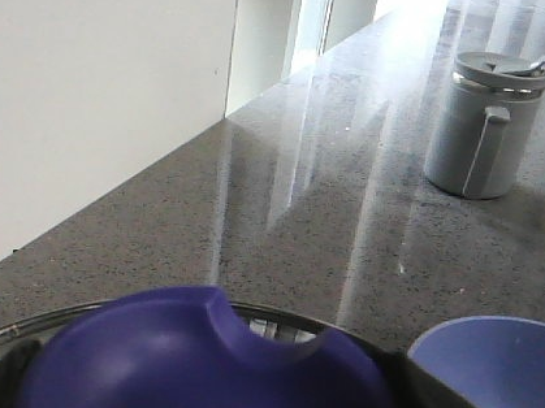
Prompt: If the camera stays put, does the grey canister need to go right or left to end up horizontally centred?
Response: left

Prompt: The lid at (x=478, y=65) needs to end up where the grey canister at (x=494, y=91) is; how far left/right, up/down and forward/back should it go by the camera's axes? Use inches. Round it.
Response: 0 in right; 1 in down; 1 in back

